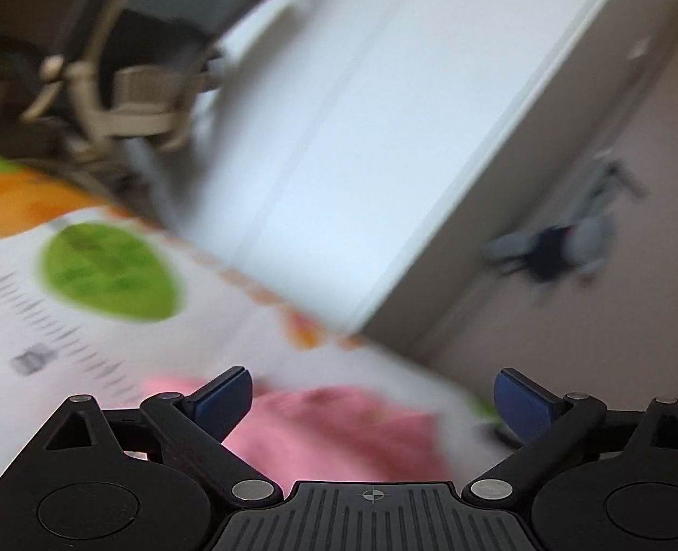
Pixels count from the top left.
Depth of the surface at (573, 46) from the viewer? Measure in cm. 53.8 centimeters
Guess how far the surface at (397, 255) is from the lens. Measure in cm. 78.5 centimeters
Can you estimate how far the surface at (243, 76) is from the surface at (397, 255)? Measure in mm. 732 millimeters
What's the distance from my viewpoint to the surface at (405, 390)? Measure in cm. 45.0 centimeters
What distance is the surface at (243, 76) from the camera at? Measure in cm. 106.7 centimeters
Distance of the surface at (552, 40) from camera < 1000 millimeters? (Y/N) Y
